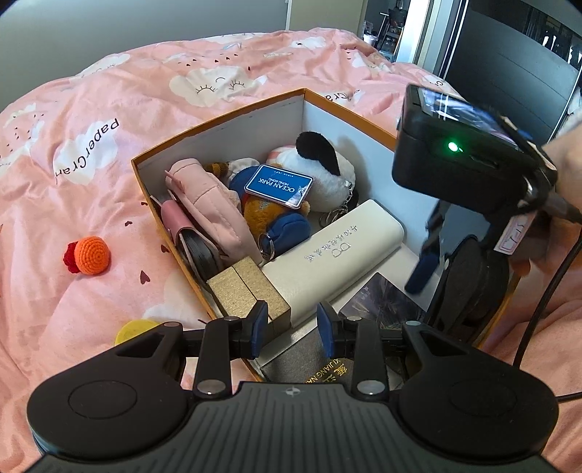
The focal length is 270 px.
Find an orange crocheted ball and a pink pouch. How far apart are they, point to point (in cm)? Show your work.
Orange crocheted ball: pixel (91, 251), depth ≈ 21.9 cm
Pink pouch: pixel (213, 206), depth ≈ 21.8 cm
Difference across the image ≈ 14.2 cm
Depth difference = 21.9 − 21.8 = 0.1 cm
Total distance = √(difference across the image² + depth difference²) = √(14.2² + 0.1²) = 14.2 cm
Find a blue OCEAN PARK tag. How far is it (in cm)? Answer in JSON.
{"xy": [282, 186], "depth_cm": 25.2}
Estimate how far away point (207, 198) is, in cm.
21.9
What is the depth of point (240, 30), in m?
1.392
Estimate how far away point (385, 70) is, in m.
0.647
